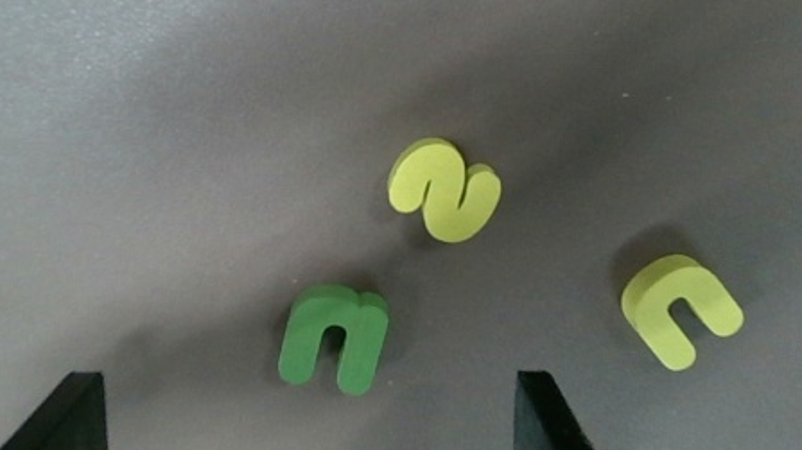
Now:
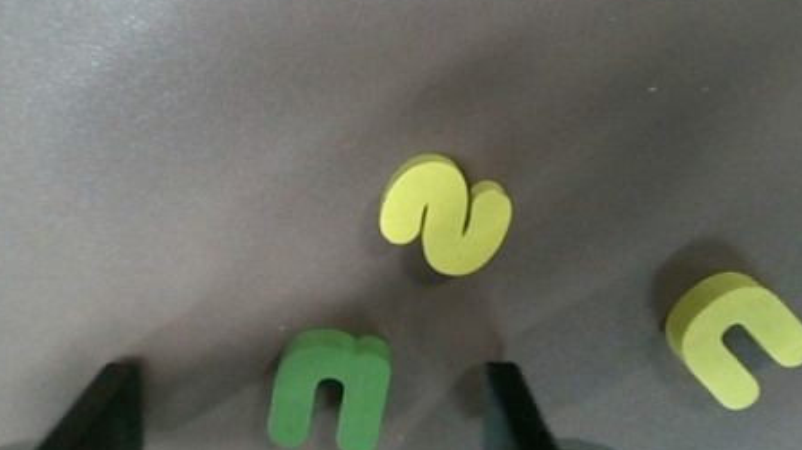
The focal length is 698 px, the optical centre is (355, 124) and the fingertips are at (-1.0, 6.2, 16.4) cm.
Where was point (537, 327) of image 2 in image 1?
[514, 292]
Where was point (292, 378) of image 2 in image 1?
[302, 325]
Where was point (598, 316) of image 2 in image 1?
[566, 286]
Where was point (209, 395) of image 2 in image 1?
[226, 339]
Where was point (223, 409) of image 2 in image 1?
[238, 351]
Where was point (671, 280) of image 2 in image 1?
[629, 258]
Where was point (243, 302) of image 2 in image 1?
[260, 260]
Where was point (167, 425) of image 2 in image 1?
[184, 369]
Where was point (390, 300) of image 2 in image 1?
[391, 260]
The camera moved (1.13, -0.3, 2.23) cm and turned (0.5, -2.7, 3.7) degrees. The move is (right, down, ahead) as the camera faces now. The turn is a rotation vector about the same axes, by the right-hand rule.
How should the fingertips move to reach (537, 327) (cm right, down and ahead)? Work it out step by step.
Match in image 1: (514, 292)
Lens distortion: small
With the camera's turn undone = (514, 292) rotated by (-0.5, 2.7, -3.7) degrees = (560, 289)
Parallax in y = 289 - 327 = -38 px
Pixels from centre = 289 - 124 = 165 px
Depth = (focal length * move down - pixels from centre * move ahead) / parallax = (698 * (-0.3) - 165 * 2.23) / (-38) = (-209.4 - 367.95) / (-38) = -577.35 / (-38) = 15.2 cm
Right of the camera = (x - centre x) * depth / focal length = (537 - 355) * 15.2 / 698 = 4.0 cm
Down from the camera = (y - centre y) * depth / focal length = (327 - 124) * 15.2 / 698 = 4.4 cm
Offset = (right, down, depth) - fingertips = (4.0, 4.4, 15.2) - (-1.0, 6.2, 16.4) = (5.0, -1.8, -1.2) cm
Would closing now pinch that exact spot? no
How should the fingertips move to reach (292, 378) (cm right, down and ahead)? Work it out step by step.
Match in image 1: (302, 325)
Lens distortion: small
With the camera's turn undone = (302, 325) rotated by (-0.5, 2.7, -3.7) degrees = (348, 333)
Parallax in x = 348 - 292 = 56 px
Pixels from centre = 348 - 355 = -7 px
Depth = (focal length * move right - pixels from centre * move ahead) / parallax = (698 * 1.13 - (-7) * 2.23) / 56 = (788.74 - (-15.61)) / 56 = 804.35 / 56 = 14.4 cm
Right of the camera = (x - centre x) * depth / focal length = (292 - 355) * 14.4 / 698 = -1.3 cm
Down from the camera = (y - centre y) * depth / focal length = (378 - 124) * 14.4 / 698 = 5.2 cm
Offset = (right, down, depth) - fingertips = (-1.3, 5.2, 14.4) - (-1.0, 6.2, 16.4) = (-0.3, -1.0, -2.0) cm
Would closing now pinch that exact spot? maybe
